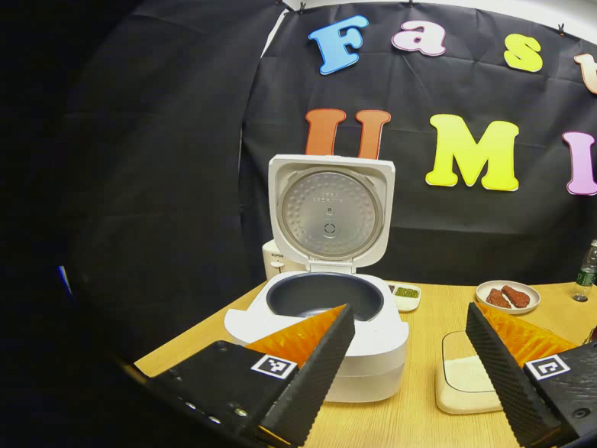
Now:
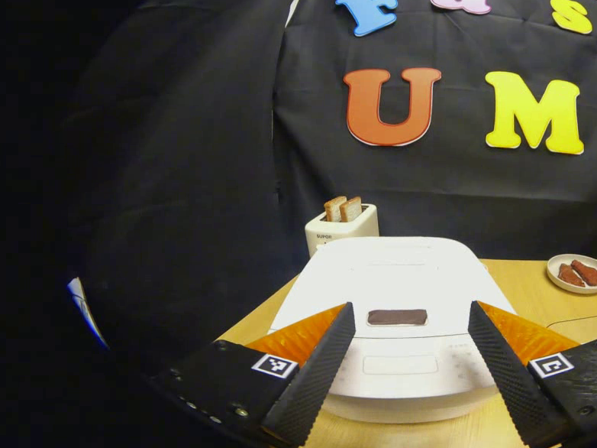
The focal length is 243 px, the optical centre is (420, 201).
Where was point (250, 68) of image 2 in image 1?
[226, 97]
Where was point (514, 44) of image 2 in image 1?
[462, 86]
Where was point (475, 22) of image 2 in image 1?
[428, 64]
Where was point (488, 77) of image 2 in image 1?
[433, 120]
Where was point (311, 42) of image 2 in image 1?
[282, 75]
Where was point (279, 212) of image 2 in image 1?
[240, 232]
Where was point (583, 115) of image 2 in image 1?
[520, 154]
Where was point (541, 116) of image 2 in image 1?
[479, 156]
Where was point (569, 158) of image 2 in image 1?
[504, 194]
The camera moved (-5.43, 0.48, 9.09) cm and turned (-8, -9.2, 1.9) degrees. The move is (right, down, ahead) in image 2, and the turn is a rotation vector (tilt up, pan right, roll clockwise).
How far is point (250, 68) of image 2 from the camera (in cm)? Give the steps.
In image 1: (226, 97)
Lens distortion: too large to triangulate
Depth by eye: about 51.4 cm
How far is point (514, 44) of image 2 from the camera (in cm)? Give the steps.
In image 1: (462, 86)
Lens distortion: too large to triangulate
Depth by eye: about 58.7 cm
